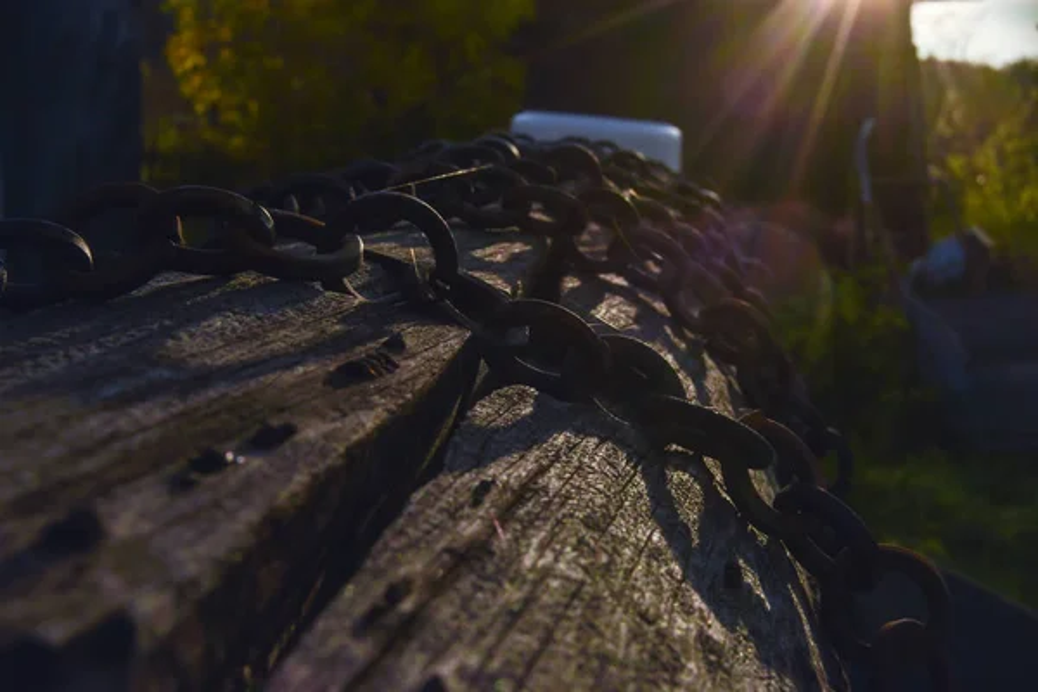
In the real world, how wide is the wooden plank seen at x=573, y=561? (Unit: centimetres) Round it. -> 13 centimetres
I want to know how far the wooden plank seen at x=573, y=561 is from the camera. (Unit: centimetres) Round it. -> 39 centimetres
